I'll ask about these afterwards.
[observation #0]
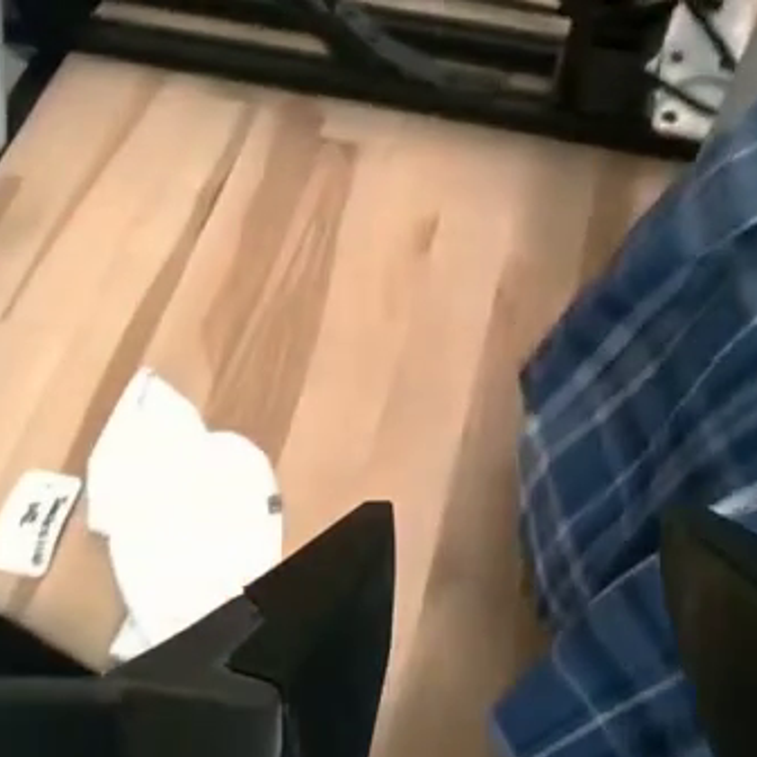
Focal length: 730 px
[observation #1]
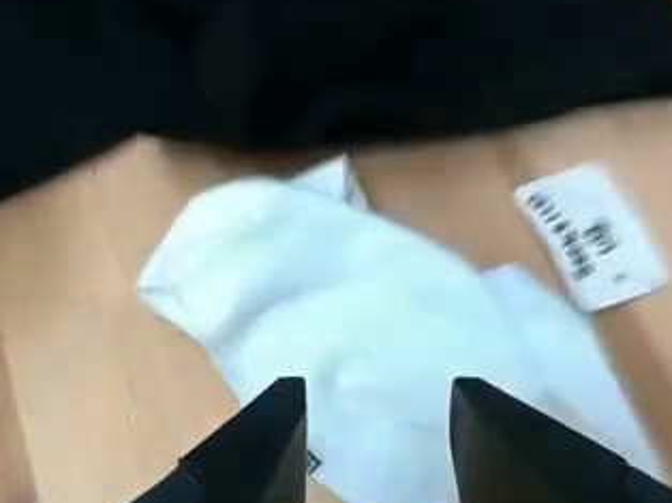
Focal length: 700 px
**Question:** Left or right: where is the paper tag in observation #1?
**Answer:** right

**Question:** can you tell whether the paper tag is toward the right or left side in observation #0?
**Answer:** left

